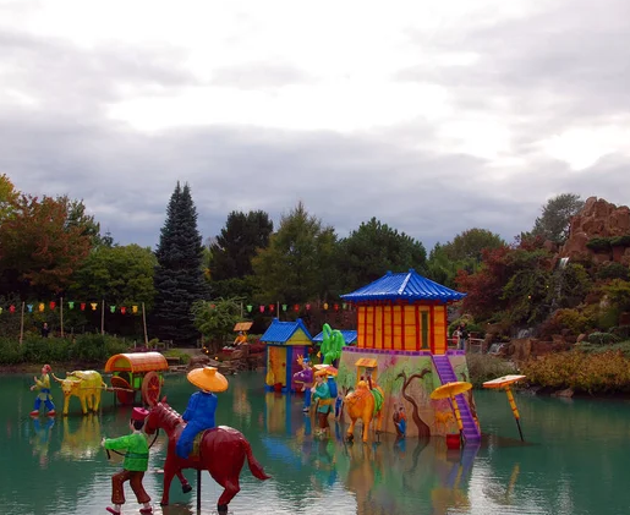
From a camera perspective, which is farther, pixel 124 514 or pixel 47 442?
pixel 47 442

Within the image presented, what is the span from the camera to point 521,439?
53.9 ft

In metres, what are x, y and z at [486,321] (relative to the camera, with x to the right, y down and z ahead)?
(8.81, 3.27, 36.52)

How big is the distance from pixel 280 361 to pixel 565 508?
51.9 ft

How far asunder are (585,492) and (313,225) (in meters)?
32.8

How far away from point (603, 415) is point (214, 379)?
14691 millimetres

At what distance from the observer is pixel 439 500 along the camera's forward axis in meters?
11.3

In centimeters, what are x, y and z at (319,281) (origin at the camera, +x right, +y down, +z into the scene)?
(29, 146, 4220)

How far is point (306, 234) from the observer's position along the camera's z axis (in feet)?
140

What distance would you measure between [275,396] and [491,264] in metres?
15.4

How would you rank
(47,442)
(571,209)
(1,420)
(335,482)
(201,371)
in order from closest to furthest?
(201,371) → (335,482) → (47,442) → (1,420) → (571,209)

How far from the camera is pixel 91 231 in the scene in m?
51.9

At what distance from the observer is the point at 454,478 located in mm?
12728

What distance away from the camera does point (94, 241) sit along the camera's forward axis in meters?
52.4

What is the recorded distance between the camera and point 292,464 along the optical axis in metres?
13.8

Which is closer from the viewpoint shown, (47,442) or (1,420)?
(47,442)

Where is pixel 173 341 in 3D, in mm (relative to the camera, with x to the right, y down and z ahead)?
(-7916, 4711, 39634)

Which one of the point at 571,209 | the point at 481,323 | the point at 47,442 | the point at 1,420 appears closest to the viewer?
the point at 47,442

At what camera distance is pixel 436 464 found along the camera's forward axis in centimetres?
1388

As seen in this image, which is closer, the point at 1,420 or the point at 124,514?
the point at 124,514

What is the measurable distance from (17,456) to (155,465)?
3022mm

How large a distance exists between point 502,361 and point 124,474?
66.1 ft

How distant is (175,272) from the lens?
1572 inches
